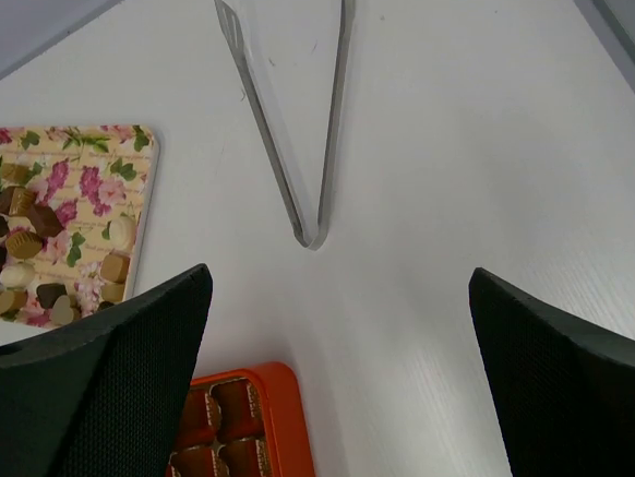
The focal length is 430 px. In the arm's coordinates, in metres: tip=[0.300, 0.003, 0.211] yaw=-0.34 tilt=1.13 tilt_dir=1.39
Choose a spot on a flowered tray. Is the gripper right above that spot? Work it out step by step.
Flowered tray: pixel (91, 173)
Going straight down, the gripper lands at: (424, 306)
Offset right in the image ≈ -0.349 m
Offset up in the image ≈ 0.143 m
Image right, in the arm's axes = (cos(yaw), sin(yaw)) = (cos(-0.34), sin(-0.34)) = (0.943, -0.333)
Image up, in the arm's axes = (-sin(yaw), cos(yaw)) = (0.333, 0.943)
Move = offset right * image right + offset up * image up = -0.349 * (0.943, -0.333) + 0.143 * (0.333, 0.943) = (-0.281, 0.251) m
Target = tip + move = (0.300, 0.003) + (-0.281, 0.251) = (0.019, 0.254) m
Length of the move = sqrt((-0.281)^2 + 0.251^2) = 0.377 m
Lined up (within 0.02 m)? 0.377 >= 0.02, so no
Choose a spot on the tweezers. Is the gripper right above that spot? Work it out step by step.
Tweezers: pixel (229, 21)
Going straight down, the gripper lands at: (424, 306)
Offset right in the image ≈ -0.190 m
Offset up in the image ≈ 0.294 m
Image right, in the arm's axes = (cos(yaw), sin(yaw)) = (cos(-0.34), sin(-0.34)) = (0.943, -0.333)
Image up, in the arm's axes = (-sin(yaw), cos(yaw)) = (0.333, 0.943)
Move = offset right * image right + offset up * image up = -0.190 * (0.943, -0.333) + 0.294 * (0.333, 0.943) = (-0.081, 0.341) m
Target = tip + move = (0.300, 0.003) + (-0.081, 0.341) = (0.219, 0.344) m
Length of the move = sqrt((-0.081)^2 + 0.341^2) = 0.350 m
Lined up (within 0.02 m)? 0.350 >= 0.02, so no
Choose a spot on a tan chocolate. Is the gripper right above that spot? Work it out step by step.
Tan chocolate: pixel (116, 265)
Going straight down, the gripper lands at: (424, 306)
Offset right in the image ≈ -0.292 m
Offset up in the image ≈ 0.040 m
Image right, in the arm's axes = (cos(yaw), sin(yaw)) = (cos(-0.34), sin(-0.34)) = (0.943, -0.333)
Image up, in the arm's axes = (-sin(yaw), cos(yaw)) = (0.333, 0.943)
Move = offset right * image right + offset up * image up = -0.292 * (0.943, -0.333) + 0.040 * (0.333, 0.943) = (-0.262, 0.135) m
Target = tip + move = (0.300, 0.003) + (-0.262, 0.135) = (0.038, 0.138) m
Length of the move = sqrt((-0.262)^2 + 0.135^2) = 0.295 m
Lined up (within 0.02 m)? 0.295 >= 0.02, so no
